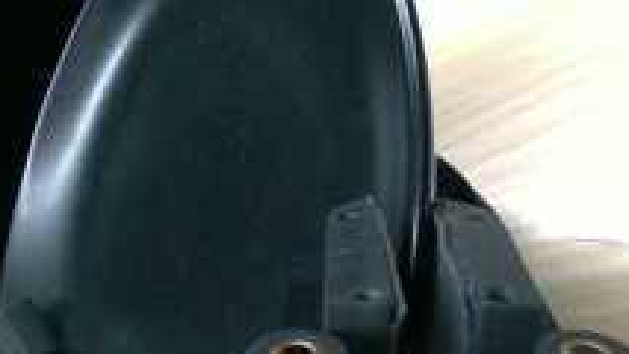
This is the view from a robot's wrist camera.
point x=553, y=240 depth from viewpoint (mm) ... 216
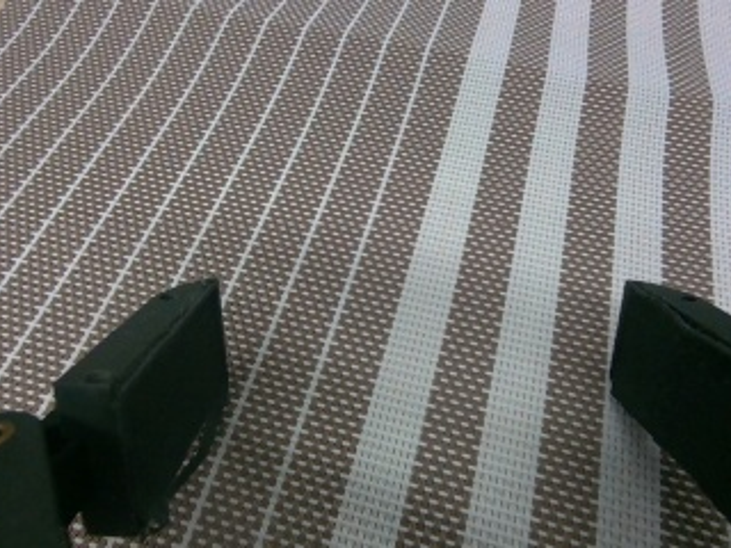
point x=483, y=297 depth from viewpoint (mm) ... 111
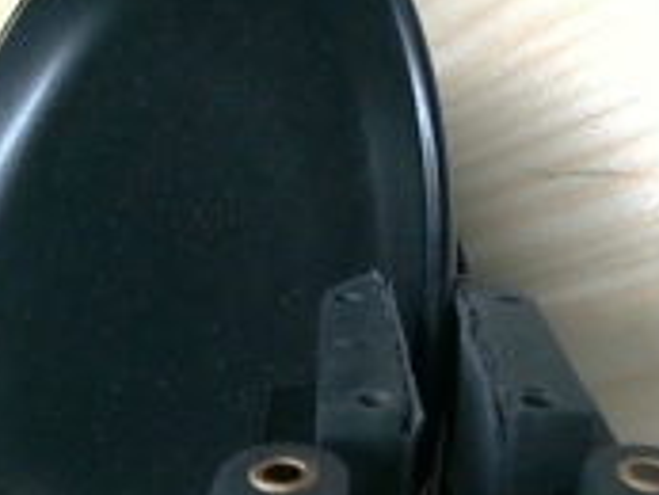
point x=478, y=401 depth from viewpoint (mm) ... 83
